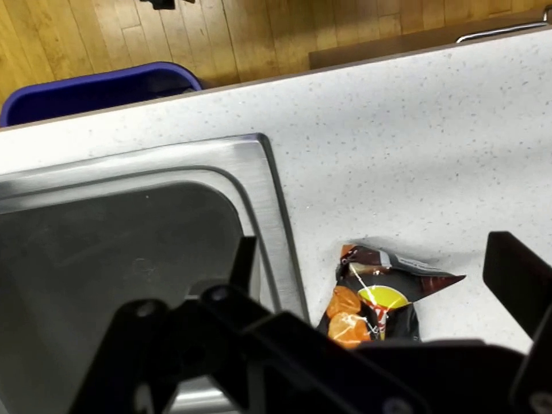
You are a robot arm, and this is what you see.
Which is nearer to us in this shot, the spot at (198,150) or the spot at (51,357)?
The spot at (198,150).

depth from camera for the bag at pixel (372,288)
Roughly 0.367 m.

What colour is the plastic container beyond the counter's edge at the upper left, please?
The plastic container is dark blue.

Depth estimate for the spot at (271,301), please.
Roughly 0.460 m.

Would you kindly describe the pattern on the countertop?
Small, scattered grey speckles

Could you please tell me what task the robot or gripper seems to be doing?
It seems to be reaching for a crumpled wrapper on the counter, perhaps to pick it up.

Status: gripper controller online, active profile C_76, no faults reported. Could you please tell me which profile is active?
The active profile is C_76.

